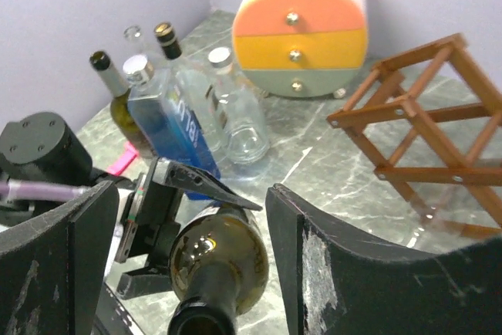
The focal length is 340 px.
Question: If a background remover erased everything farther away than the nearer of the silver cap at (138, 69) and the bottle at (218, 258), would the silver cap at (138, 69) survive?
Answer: no

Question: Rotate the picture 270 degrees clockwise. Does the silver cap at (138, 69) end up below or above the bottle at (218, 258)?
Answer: below

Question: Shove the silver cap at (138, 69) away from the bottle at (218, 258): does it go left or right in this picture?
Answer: left

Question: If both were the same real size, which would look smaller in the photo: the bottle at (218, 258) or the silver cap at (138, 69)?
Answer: the silver cap

